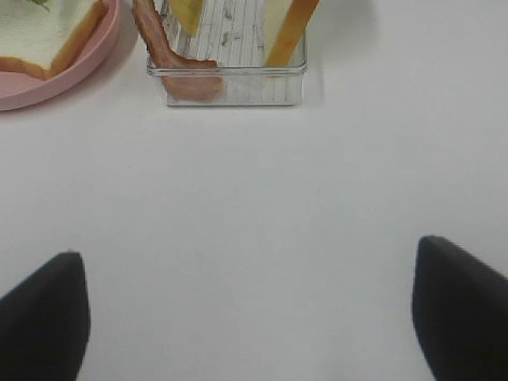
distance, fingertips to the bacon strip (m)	0.352
